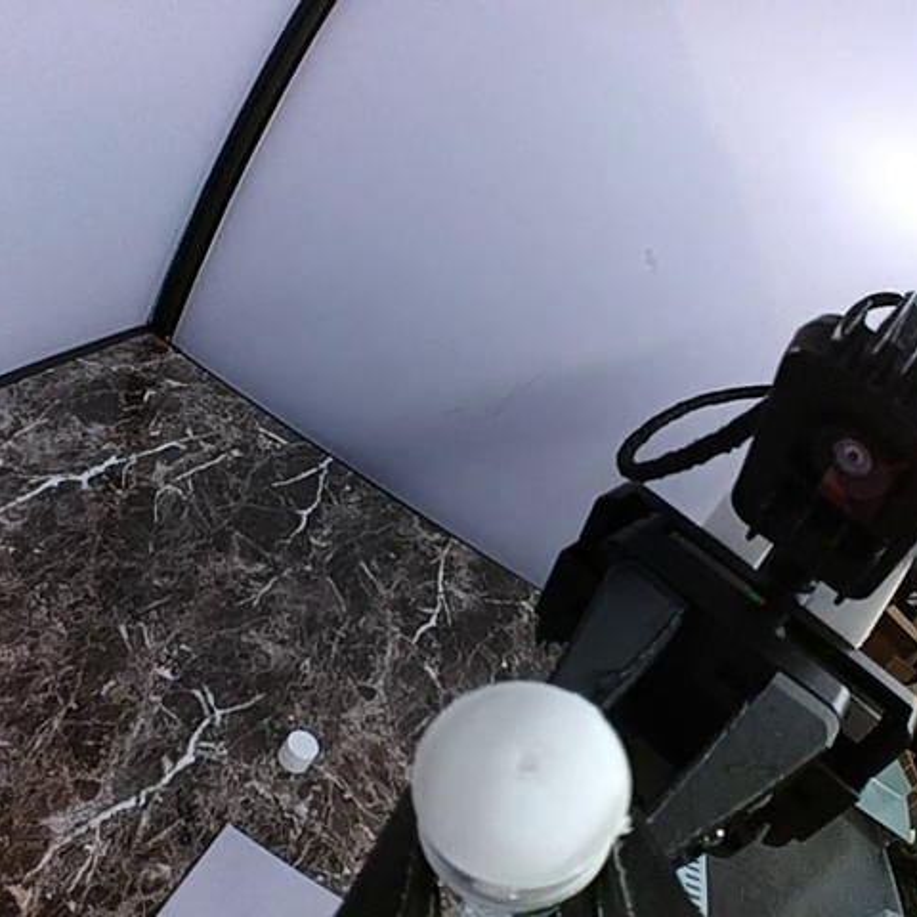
<question>Measure how far the small round white cap at (522, 768) is from the gripper's fingertips.</question>
<answer>about 4cm</answer>
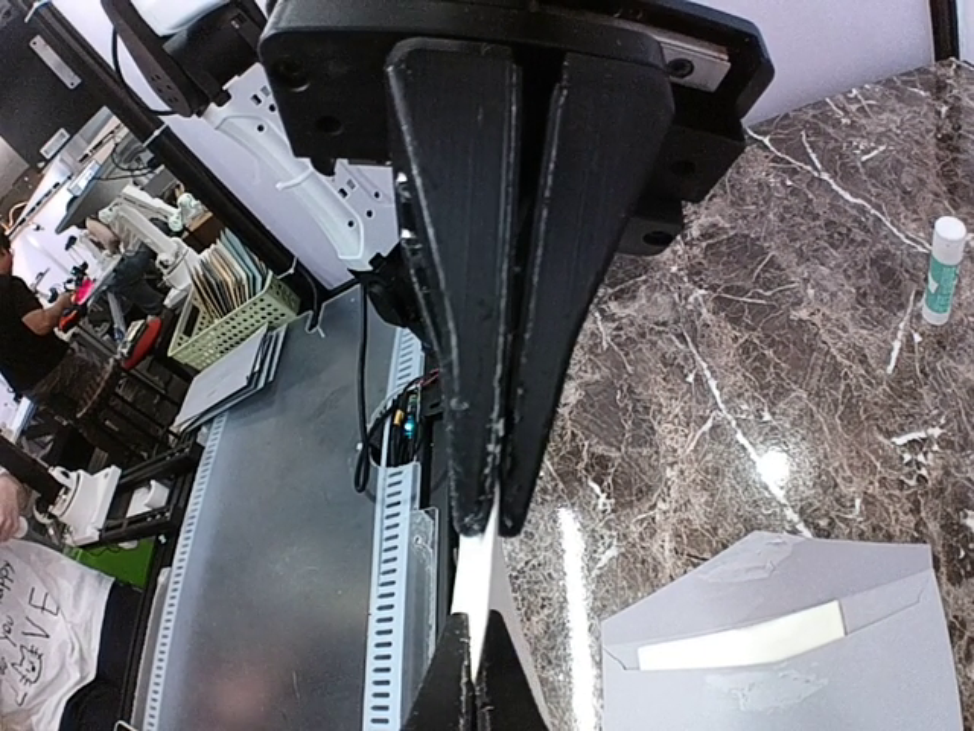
<question>Measure how far the envelope at (793, 632) is from the gripper's fingertips.</question>
<answer>about 26cm</answer>
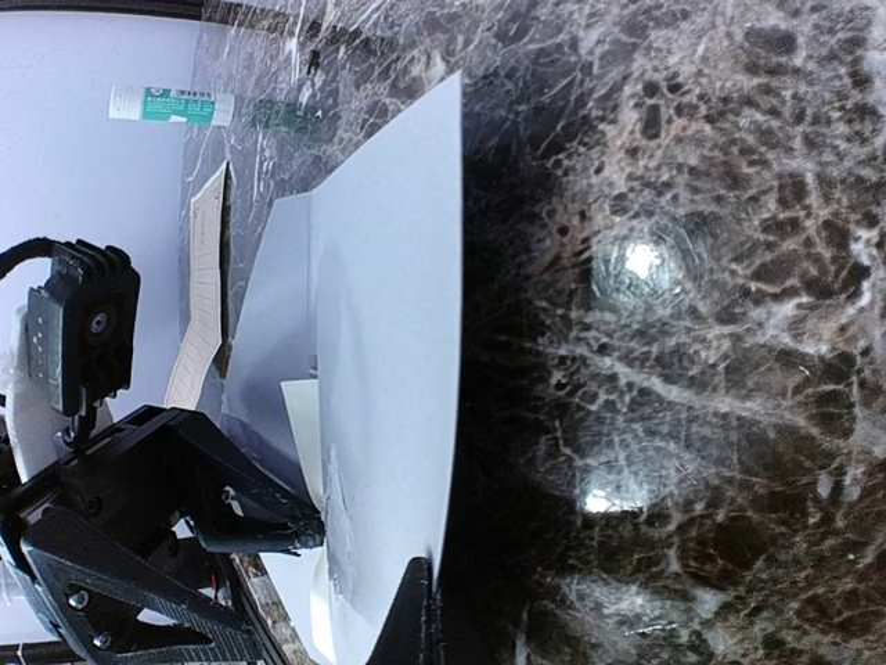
<question>Measure how far the green label at (164, 104) is from the gripper's fingertips.</question>
<answer>about 32cm</answer>
